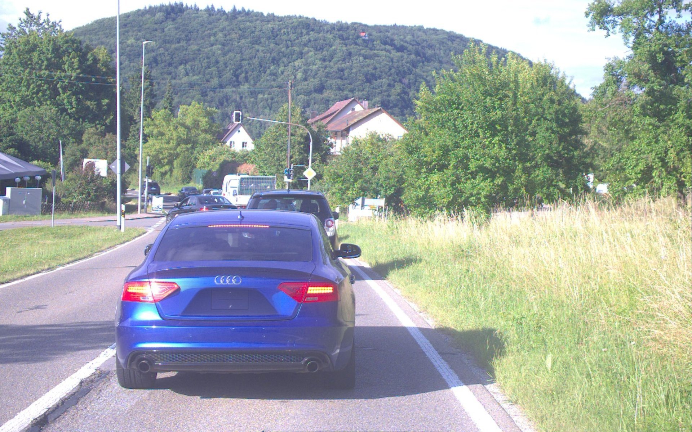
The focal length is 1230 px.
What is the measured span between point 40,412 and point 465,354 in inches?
187

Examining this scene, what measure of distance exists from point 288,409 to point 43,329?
5.50 metres

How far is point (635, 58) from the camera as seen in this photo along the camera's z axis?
36.3m

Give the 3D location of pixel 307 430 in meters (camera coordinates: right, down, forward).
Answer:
(-0.24, 1.41, 8.04)

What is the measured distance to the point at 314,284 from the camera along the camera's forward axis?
8.63 meters

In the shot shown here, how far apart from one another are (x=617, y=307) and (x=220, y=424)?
736 cm

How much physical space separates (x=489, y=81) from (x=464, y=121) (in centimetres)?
171

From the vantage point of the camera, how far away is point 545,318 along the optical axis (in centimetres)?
1303

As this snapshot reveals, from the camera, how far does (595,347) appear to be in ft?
35.2

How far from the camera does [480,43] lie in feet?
142

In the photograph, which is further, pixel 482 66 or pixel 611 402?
pixel 482 66

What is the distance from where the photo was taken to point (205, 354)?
8425mm

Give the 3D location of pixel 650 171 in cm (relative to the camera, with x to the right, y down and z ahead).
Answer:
(938, -122, 3781)

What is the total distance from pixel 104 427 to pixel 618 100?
33.5 meters

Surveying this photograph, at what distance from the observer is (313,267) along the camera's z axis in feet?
29.0

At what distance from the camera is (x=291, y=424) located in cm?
830

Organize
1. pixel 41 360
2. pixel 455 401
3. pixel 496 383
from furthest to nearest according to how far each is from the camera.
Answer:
pixel 41 360 → pixel 496 383 → pixel 455 401

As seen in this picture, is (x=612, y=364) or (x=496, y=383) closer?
(x=612, y=364)

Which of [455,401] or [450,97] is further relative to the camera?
[450,97]

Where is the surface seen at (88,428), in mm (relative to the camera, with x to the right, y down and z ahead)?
(-1666, 1409, 8057)

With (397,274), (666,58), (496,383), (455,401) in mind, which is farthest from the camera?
(666,58)

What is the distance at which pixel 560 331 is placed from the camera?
39.5 ft

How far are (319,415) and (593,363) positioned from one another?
2.45 meters
